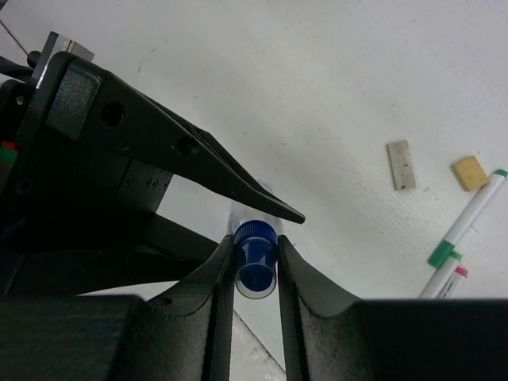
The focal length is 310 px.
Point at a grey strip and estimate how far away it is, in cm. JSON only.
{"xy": [401, 164], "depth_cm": 34.0}
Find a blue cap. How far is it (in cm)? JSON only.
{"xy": [256, 266], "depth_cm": 13.3}
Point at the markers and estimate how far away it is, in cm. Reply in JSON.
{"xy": [467, 224], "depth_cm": 33.0}
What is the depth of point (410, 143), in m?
0.35
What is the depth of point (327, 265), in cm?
36.8
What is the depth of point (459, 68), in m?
0.34
